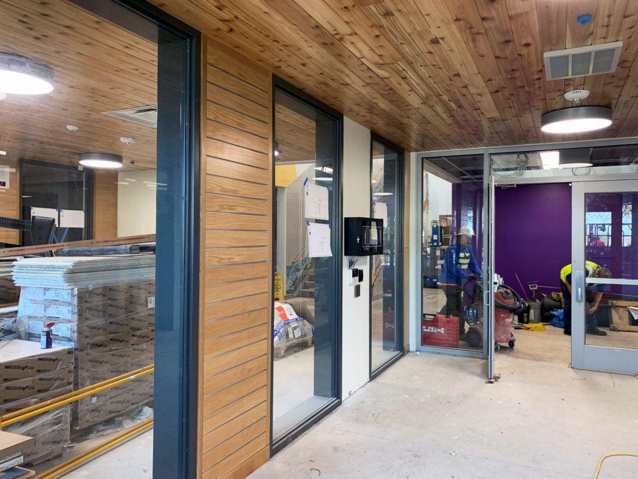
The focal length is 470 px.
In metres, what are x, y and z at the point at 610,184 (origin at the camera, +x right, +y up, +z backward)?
(3.00, 0.56, -4.82)

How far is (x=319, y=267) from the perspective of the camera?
380cm

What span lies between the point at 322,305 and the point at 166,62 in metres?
2.24

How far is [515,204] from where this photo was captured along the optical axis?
28.0 feet

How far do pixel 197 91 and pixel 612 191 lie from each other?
4407 mm

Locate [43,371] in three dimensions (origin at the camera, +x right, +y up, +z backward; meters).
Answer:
(-1.58, -0.76, -2.68)

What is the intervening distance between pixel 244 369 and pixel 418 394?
206 cm

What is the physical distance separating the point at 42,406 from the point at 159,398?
81cm

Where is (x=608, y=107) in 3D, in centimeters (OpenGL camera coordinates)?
(232, 105, -375)

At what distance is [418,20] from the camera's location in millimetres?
2240

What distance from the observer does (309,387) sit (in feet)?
12.7

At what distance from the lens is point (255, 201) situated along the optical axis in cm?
274

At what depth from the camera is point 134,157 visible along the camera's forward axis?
3186 millimetres

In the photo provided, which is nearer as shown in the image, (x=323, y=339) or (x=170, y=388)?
(x=170, y=388)

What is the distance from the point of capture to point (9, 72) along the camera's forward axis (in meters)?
2.42

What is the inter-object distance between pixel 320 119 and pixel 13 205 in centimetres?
225

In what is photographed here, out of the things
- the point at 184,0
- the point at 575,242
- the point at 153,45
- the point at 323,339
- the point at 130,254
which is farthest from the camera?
the point at 575,242

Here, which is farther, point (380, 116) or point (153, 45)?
point (380, 116)

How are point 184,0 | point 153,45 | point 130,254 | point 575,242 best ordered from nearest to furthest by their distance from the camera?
point 184,0 → point 153,45 → point 130,254 → point 575,242

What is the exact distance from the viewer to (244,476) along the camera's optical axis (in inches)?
107

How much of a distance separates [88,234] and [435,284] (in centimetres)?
401

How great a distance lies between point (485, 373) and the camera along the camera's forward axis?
4788 mm

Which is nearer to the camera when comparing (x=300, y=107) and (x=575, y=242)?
(x=300, y=107)
